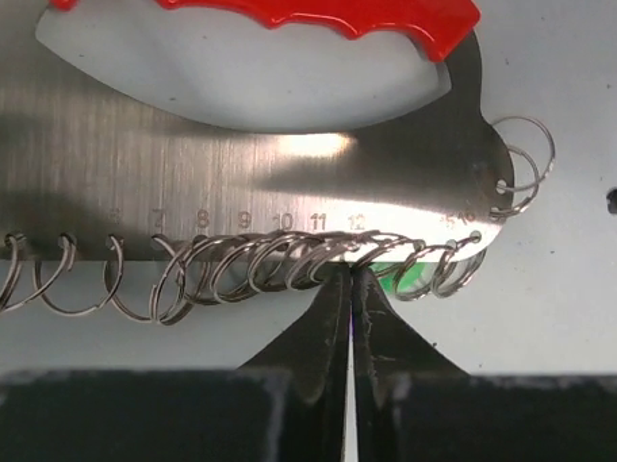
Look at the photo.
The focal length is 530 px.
1. So is the spot at pixel [397, 208] further from the camera than 7 cm, would you say?
Options: Yes | No
Yes
2. What is the distance between the camera and the spot at pixel [440, 189]?
Options: 8 cm | 15 cm | 2 cm | 4 cm
15 cm
3. What's the as-the-crow-flies distance from the spot at pixel [474, 77] to the spot at pixel [476, 174]? Roughly is fine.
3 cm
4. Which of the spot at pixel [39, 58] or the spot at pixel [476, 174] is the shorter distance from the camera?
Options: the spot at pixel [476, 174] | the spot at pixel [39, 58]
the spot at pixel [39, 58]
5. From the camera's point of view, is the spot at pixel [301, 368] or the spot at pixel [114, 251] farther away?
Options: the spot at pixel [301, 368] | the spot at pixel [114, 251]
the spot at pixel [114, 251]
6. Straight-line distance, the spot at pixel [114, 251] to the spot at pixel [301, 368]?
Options: 2 cm | 1 cm | 7 cm | 4 cm
7 cm
7. Distance of the spot at pixel [474, 77] from the lens?
Options: 10 cm | 15 cm
15 cm
